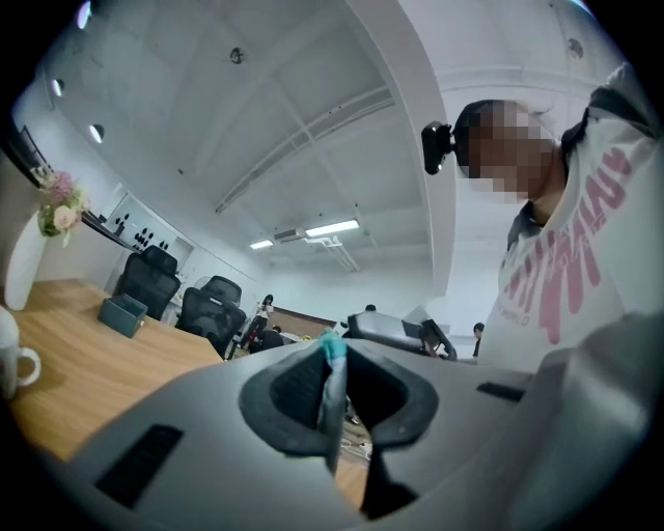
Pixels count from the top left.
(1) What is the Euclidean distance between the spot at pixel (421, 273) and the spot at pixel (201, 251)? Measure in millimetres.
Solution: About 6190mm.
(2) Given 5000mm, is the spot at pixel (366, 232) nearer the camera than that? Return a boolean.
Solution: true
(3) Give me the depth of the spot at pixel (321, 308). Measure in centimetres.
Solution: 393.6cm, roughly.
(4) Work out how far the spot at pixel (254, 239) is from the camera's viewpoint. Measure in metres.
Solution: About 5.355m.
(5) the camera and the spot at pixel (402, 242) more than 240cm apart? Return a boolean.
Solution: true
